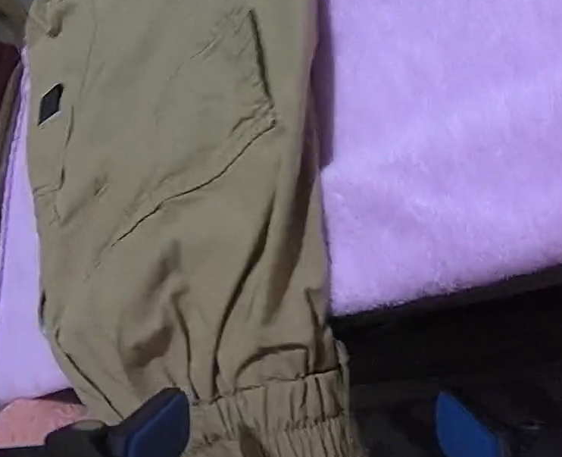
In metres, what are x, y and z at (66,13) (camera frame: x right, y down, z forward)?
(-0.181, -0.182, 0.426)

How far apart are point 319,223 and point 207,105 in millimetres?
88

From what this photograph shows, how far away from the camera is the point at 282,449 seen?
164mm

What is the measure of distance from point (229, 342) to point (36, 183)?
0.870ft

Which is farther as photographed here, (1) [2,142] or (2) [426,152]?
(1) [2,142]

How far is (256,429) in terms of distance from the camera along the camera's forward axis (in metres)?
0.168

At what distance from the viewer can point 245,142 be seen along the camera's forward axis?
214mm

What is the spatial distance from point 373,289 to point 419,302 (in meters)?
0.015

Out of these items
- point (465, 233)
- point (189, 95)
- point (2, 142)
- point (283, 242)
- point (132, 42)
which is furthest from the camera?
point (2, 142)

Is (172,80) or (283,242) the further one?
(172,80)

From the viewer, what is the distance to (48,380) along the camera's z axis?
0.344 metres

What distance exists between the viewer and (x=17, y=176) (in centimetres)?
48.6

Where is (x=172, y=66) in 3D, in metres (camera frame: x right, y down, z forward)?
(-0.055, -0.082, 0.275)

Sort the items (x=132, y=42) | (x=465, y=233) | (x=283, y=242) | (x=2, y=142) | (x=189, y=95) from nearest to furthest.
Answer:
(x=465, y=233) < (x=283, y=242) < (x=189, y=95) < (x=132, y=42) < (x=2, y=142)

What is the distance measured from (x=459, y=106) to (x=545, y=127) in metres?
0.030

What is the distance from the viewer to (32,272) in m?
0.400

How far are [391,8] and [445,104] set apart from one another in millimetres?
48

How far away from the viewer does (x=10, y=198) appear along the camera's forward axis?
1.610 feet

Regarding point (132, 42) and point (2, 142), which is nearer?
point (132, 42)

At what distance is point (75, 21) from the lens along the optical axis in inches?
15.96

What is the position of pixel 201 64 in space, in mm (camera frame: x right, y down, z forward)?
(-37, -76, 253)

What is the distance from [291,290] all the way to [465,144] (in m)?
0.071

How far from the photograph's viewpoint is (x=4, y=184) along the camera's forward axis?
0.528 meters
